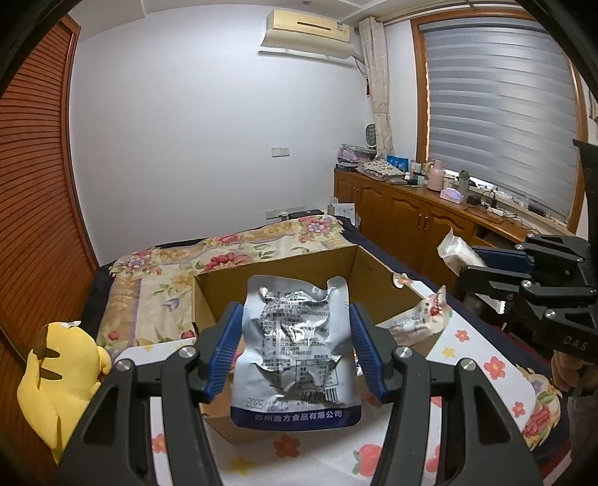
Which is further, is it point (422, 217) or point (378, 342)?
point (422, 217)

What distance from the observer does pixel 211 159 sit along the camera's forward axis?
1.78 meters

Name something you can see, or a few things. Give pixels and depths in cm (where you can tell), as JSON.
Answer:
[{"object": "foil pouch", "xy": [295, 347], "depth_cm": 10.2}, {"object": "box", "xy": [276, 269]}]

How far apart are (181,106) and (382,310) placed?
2.00 meters

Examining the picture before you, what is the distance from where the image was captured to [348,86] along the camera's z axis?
1938mm

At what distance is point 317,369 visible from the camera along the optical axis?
0.10 meters

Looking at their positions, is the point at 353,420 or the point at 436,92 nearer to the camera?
the point at 353,420

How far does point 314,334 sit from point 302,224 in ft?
4.50

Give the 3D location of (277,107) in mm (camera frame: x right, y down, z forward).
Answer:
(-173, -1273, 1803)

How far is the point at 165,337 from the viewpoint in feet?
2.16

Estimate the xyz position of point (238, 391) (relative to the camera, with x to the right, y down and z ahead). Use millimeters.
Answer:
(-28, 69, 92)

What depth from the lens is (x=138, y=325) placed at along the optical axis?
65.0cm

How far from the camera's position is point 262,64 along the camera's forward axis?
1.54 m

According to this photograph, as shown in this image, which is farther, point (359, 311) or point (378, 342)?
point (359, 311)

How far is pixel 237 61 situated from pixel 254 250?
1657 millimetres

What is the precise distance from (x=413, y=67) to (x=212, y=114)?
1845 mm

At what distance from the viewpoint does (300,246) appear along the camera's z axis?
1.27 m

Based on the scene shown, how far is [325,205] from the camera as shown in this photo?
8.166ft
